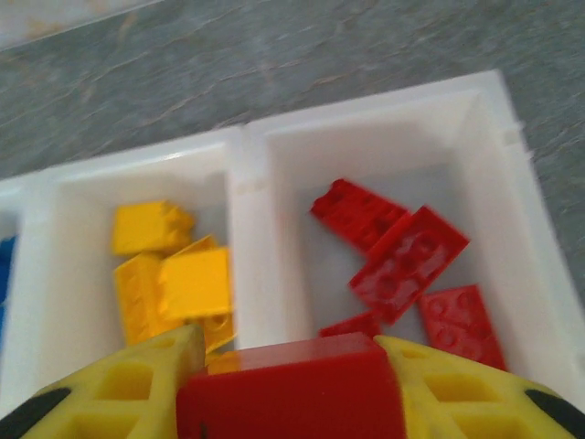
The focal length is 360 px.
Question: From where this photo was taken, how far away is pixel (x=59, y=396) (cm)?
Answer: 6.1 centimeters.

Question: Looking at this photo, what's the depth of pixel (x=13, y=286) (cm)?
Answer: 18.2 centimeters.

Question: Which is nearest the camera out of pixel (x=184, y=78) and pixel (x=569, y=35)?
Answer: Pixel (x=569, y=35).

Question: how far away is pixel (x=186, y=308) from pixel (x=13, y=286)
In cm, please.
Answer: 9.0 centimeters.

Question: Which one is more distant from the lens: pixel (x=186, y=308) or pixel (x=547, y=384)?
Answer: Pixel (x=186, y=308).

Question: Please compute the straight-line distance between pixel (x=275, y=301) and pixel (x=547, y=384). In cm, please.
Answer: 11.5 centimeters.

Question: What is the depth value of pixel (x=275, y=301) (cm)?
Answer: 14.9 centimeters.

